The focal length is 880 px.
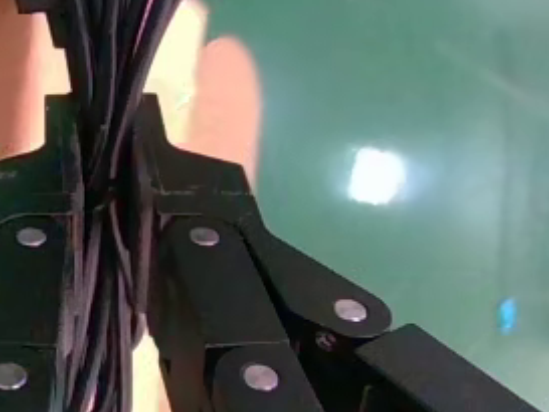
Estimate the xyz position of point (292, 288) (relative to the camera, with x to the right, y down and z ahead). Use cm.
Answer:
(0.2, 1.0, 10.9)

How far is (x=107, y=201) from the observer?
0.465 feet

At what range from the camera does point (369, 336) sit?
103 millimetres

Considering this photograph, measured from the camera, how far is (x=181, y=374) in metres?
0.107

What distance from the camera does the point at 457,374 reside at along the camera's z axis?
0.099 metres

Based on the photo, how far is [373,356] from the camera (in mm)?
101

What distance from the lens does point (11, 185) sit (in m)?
0.125

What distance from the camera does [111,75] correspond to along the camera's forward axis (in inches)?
5.36

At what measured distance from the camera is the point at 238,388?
90 mm

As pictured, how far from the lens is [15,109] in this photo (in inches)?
12.54

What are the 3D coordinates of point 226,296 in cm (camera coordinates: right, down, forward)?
(-0.6, 1.0, 10.4)
